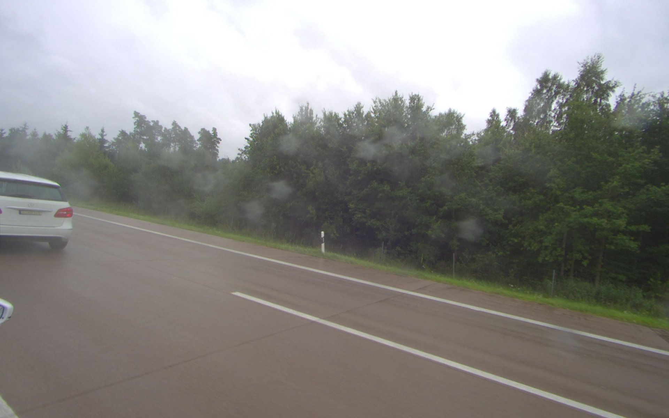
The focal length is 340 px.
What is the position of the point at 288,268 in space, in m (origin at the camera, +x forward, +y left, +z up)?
(9.70, 1.34, -1.36)

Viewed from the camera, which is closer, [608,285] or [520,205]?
[608,285]

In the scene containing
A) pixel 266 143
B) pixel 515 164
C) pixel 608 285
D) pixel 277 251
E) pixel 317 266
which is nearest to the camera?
pixel 317 266

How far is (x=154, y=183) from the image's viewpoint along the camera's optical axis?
41906mm

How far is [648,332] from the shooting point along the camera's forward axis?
24.6 ft

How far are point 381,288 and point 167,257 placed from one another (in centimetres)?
539

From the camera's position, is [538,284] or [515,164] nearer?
[538,284]

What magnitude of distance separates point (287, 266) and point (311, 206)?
22.1m

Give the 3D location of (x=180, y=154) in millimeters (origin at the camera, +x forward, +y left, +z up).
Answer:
(43262, 19591, 7678)

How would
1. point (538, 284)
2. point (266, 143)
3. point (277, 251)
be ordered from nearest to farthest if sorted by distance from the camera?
point (277, 251) → point (538, 284) → point (266, 143)

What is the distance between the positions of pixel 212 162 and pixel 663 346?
46476 mm

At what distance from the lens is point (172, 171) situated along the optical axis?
143 feet

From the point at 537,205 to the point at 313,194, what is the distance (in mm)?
17389

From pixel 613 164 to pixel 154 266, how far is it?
23839 mm

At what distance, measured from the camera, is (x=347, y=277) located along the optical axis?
30.7 feet

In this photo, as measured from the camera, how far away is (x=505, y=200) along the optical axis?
76.3 feet

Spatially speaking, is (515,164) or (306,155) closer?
(515,164)

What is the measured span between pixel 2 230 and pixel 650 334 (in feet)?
39.9

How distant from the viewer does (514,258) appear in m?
23.6

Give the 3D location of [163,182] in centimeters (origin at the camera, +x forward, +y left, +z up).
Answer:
(4096, 2054, 415)

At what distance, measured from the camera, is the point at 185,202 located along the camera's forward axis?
3990cm

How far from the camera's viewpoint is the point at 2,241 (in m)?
5.51

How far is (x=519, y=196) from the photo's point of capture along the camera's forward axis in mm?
23366
